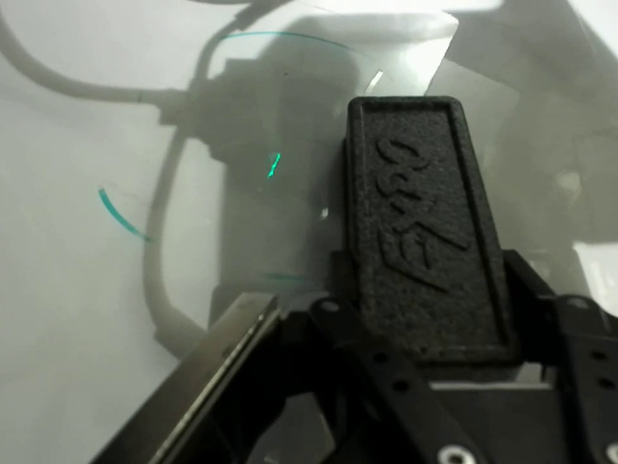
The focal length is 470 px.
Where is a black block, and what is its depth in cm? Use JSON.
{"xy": [418, 206], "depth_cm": 16.2}
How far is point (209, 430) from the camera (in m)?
0.083
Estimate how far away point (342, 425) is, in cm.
10.6
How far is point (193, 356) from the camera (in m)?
0.101
